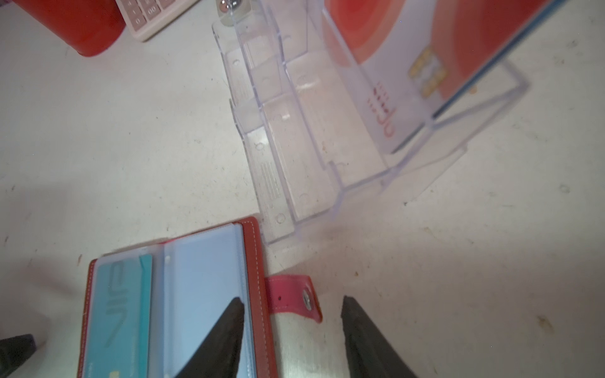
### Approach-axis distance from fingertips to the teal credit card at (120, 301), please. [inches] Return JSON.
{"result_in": 1.9}

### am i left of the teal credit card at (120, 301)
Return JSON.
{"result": false}

